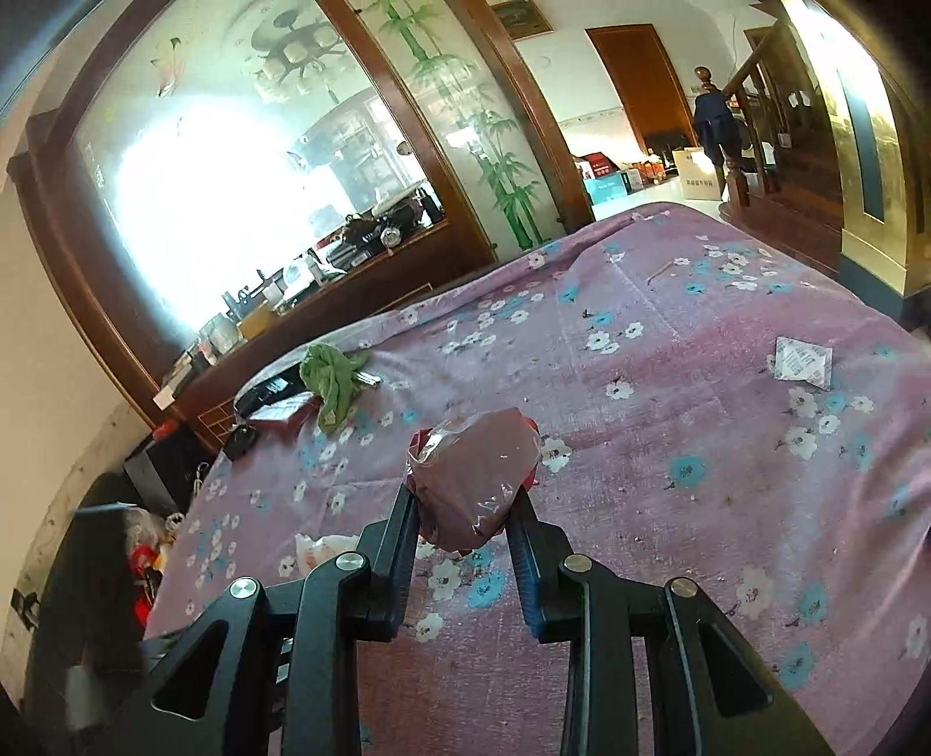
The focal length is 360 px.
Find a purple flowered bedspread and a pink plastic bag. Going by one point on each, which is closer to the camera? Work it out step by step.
Purple flowered bedspread: at (683, 505), depth ≈ 16.5 cm
Pink plastic bag: at (466, 468), depth ≈ 11.1 cm
Comparison: 11.1 < 16.5
Answer: pink plastic bag
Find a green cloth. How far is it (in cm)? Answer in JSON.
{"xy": [327, 371], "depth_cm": 43.8}
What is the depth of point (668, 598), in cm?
6.5
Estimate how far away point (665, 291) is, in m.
0.293
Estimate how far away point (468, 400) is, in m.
0.330
